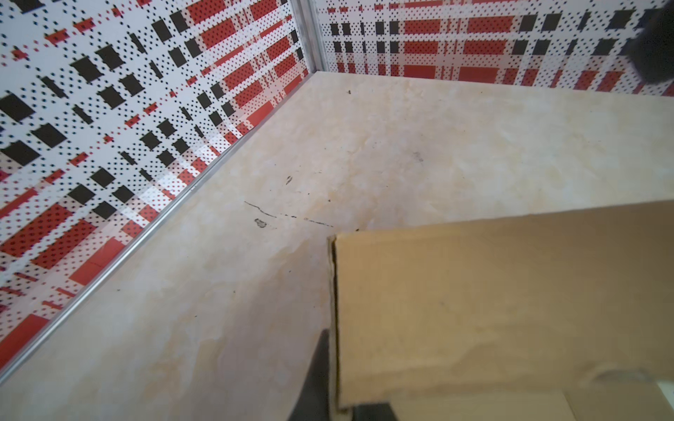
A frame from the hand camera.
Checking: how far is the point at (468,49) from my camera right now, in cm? 44.3
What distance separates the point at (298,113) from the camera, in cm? 46.1
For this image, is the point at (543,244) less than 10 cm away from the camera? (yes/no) Yes.
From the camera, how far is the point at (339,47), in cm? 55.9
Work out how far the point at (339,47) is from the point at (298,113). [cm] 22.1
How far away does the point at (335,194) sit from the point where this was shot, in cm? 32.2
